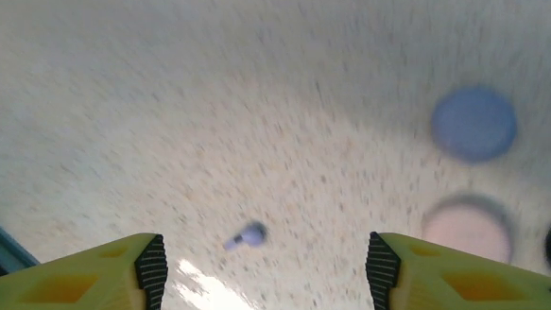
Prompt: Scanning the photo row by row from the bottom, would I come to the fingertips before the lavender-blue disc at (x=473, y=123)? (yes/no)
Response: yes

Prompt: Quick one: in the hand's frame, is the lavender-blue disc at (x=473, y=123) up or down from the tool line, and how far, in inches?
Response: down: 1.4

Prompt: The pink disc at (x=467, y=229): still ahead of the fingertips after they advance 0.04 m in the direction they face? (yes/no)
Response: yes

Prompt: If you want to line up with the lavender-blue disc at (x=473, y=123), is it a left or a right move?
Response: right

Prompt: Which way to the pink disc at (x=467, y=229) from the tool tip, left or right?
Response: right

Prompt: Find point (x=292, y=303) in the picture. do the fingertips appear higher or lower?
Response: higher

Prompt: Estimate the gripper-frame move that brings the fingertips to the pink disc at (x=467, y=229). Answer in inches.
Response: right: 4.9, down: 3.5, forward: 4.0

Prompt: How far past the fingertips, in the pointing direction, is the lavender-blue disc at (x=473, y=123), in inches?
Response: 5.5

